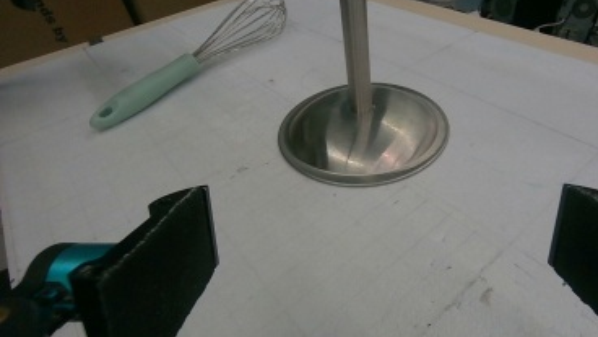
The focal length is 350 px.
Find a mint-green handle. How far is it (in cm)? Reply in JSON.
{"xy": [137, 96], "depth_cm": 35.5}
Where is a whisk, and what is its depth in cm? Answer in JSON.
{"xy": [254, 23], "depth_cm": 52.1}
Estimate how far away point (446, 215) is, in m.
0.23
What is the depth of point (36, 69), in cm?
47.4
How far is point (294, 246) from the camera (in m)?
0.22
